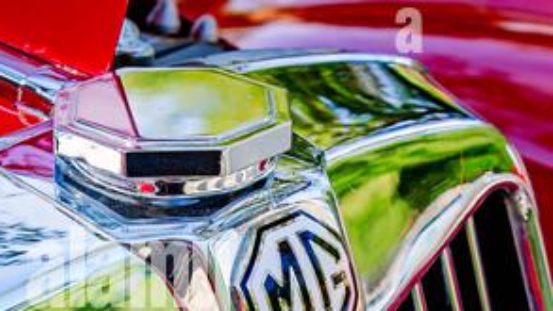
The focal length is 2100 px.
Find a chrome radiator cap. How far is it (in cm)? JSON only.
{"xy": [172, 130], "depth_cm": 73.2}
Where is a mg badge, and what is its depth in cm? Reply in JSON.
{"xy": [299, 291], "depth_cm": 74.1}
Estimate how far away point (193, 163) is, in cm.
72.5
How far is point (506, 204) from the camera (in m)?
0.89
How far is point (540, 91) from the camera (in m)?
0.94
